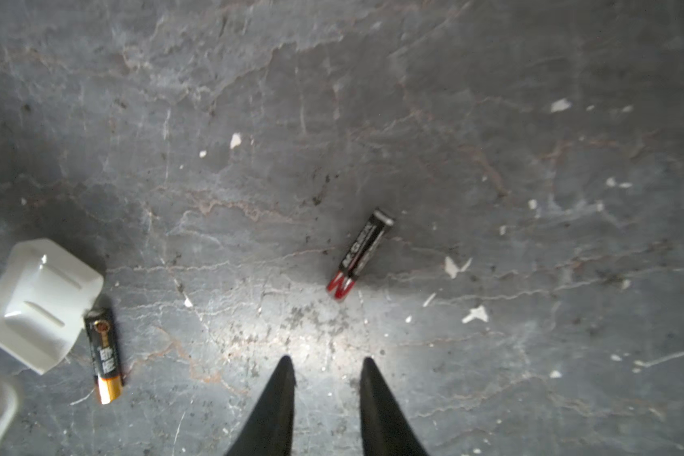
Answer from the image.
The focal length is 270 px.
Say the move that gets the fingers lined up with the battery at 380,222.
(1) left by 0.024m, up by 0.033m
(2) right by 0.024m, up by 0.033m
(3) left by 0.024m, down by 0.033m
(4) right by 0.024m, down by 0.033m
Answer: 2
